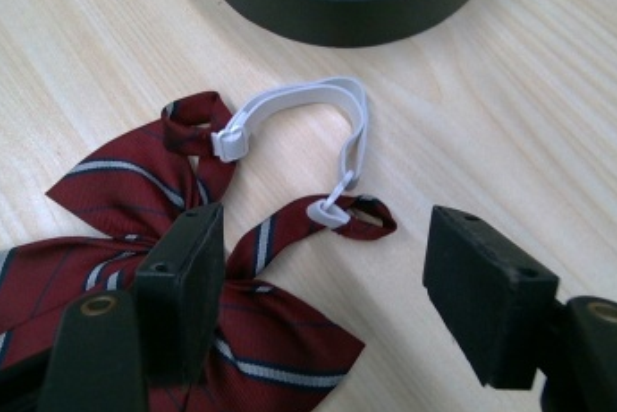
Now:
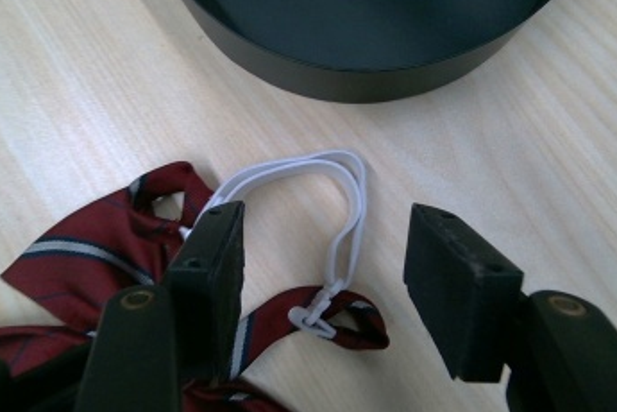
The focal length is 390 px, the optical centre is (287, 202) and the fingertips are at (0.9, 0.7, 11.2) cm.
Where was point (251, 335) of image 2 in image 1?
[273, 233]
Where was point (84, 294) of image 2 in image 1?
[123, 203]
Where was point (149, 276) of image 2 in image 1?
[178, 194]
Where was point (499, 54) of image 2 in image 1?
[466, 7]
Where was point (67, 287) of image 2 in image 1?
[106, 199]
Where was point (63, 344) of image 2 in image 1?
[102, 252]
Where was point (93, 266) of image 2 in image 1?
[131, 178]
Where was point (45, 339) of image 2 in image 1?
[86, 248]
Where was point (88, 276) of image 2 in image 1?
[126, 188]
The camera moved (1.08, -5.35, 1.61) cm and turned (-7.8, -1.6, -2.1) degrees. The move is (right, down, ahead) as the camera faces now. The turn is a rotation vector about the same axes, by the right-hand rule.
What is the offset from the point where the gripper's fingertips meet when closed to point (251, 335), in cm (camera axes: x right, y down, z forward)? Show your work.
Same point in image 1: (273, 233)
Lens distortion: small
Without the rotation = (273, 233) rotated by (7.8, 1.6, 2.1) degrees = (284, 179)
Disparity in y = 179 - 335 = -156 px
Pixels from centre = 179 - 202 = -23 px
Depth = (focal length * move down - pixels from centre * move ahead) / disparity = (390 * (-5.35) - (-23) * 1.61) / (-156) = (-2086.5 - (-37.03)) / (-156) = -2049.47 / (-156) = 13.1 cm
Right of the camera = (x - centre x) * depth / focal length = (251 - 287) * 13.1 / 390 = -1.2 cm
Down from the camera = (y - centre y) * depth / focal length = (335 - 202) * 13.1 / 390 = 4.5 cm
From the fingertips = (right, down, depth) - fingertips = (-1.2, 4.5, 13.1) - (0.9, 0.7, 11.2) = (-2.1, 3.8, 1.9) cm
Would the fingertips close on that exact spot? no
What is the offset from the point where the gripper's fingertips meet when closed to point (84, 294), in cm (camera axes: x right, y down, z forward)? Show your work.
Same point in image 1: (123, 203)
Lens distortion: small
Without the rotation = (123, 203) rotated by (7.8, 1.6, 2.1) degrees = (135, 144)
Disparity in y = 144 - 294 = -150 px
Pixels from centre = 144 - 202 = -58 px
Depth = (focal length * move down - pixels from centre * move ahead) / disparity = (390 * (-5.35) - (-58) * 1.61) / (-150) = (-2086.5 - (-93.38)) / (-150) = -1993.12 / (-150) = 13.3 cm
Right of the camera = (x - centre x) * depth / focal length = (84 - 287) * 13.3 / 390 = -6.9 cm
Down from the camera = (y - centre y) * depth / focal length = (294 - 202) * 13.3 / 390 = 3.1 cm
From the fingertips = (right, down, depth) - fingertips = (-6.9, 3.1, 13.3) - (0.9, 0.7, 11.2) = (-7.8, 2.4, 2.1) cm
Would the fingertips close on that exact spot? no
